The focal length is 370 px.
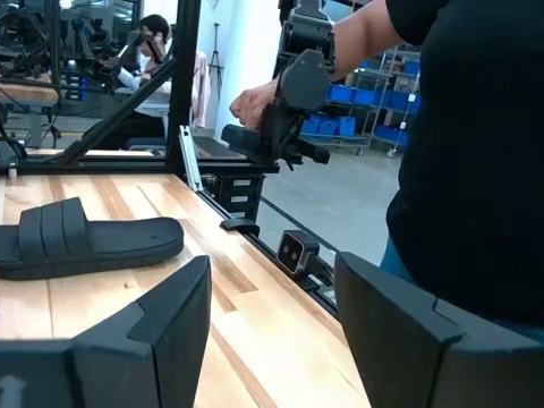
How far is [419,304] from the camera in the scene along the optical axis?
0.07 metres

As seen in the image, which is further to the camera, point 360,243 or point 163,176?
point 360,243

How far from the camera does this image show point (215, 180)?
2.908 ft

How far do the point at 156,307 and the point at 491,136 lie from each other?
442 millimetres

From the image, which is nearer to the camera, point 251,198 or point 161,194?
point 161,194

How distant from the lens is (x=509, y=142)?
404 millimetres

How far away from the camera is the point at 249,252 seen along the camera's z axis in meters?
0.53

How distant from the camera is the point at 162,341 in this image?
0.192ft

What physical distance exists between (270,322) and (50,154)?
0.59 metres

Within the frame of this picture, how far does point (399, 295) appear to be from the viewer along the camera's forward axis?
7.9 cm

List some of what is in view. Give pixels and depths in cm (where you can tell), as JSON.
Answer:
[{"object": "person", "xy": [491, 170], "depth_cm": 42.2}, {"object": "control handle", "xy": [287, 84]}]

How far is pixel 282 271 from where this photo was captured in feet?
1.62

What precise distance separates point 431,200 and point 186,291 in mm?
461

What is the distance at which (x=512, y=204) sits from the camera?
1.358 feet

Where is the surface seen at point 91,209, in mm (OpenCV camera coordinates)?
(-287, 8, 559)

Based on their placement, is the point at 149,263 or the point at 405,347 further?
the point at 149,263

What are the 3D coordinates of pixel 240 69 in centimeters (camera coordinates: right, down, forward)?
(-35.6, -150.1, 409.8)

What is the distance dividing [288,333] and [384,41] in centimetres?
43.7
